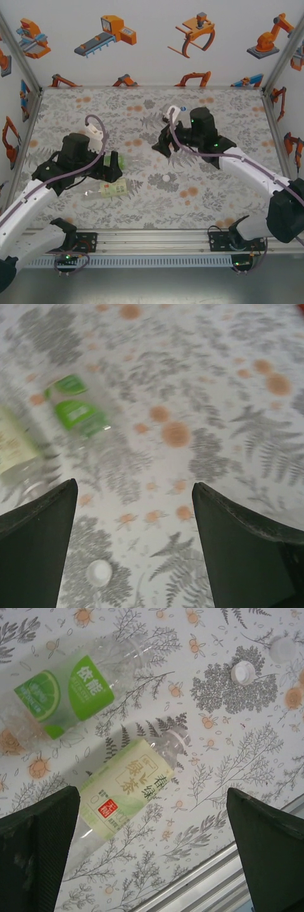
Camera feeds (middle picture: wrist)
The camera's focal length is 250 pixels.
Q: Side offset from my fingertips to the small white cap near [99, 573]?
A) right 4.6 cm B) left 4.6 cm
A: B) left 4.6 cm
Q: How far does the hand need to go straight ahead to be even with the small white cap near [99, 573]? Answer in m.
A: 0.006 m
